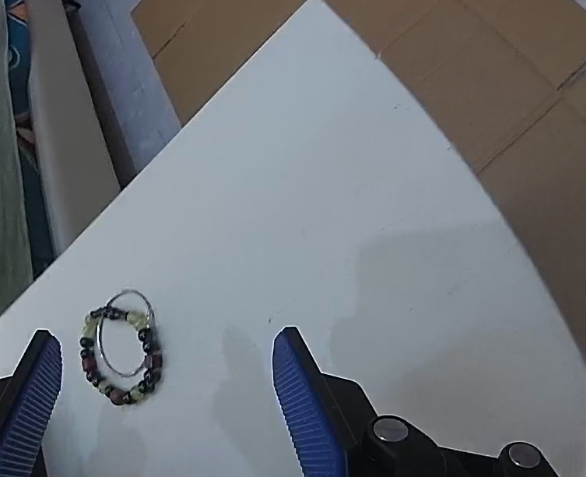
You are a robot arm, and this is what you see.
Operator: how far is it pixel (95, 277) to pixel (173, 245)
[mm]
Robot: 73 mm
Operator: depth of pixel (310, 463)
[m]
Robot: 0.091 m
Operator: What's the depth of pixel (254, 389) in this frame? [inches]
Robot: 8.2 in
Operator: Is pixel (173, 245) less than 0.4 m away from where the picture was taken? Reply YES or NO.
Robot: YES
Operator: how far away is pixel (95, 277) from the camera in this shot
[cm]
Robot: 28.9 cm
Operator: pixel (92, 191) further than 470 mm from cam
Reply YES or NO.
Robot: YES
